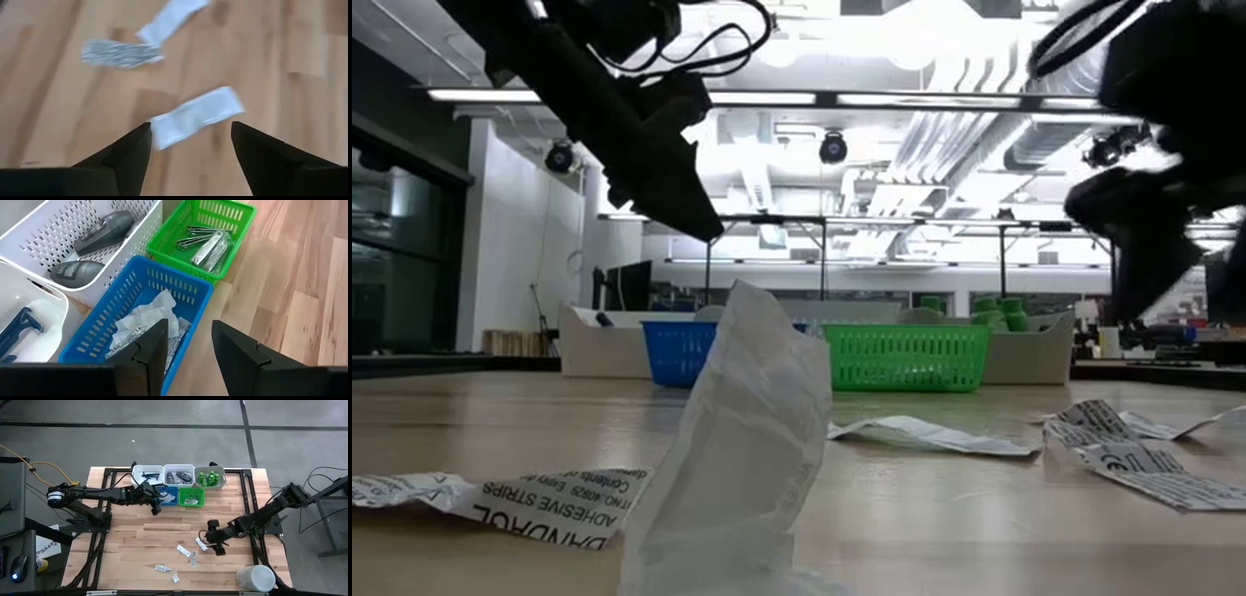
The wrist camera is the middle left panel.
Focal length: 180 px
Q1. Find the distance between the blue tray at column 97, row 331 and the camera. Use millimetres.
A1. Maybe 212 millimetres.

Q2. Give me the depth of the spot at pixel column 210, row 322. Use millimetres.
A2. Roughly 248 millimetres from the viewpoint.

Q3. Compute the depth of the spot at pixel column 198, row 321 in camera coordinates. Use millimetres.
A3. 191 millimetres.

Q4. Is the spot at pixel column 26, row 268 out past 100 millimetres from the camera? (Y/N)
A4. Y.

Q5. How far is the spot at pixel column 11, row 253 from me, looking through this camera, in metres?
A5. It's about 0.22 metres away.

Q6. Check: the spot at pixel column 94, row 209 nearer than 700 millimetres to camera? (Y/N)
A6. Y.

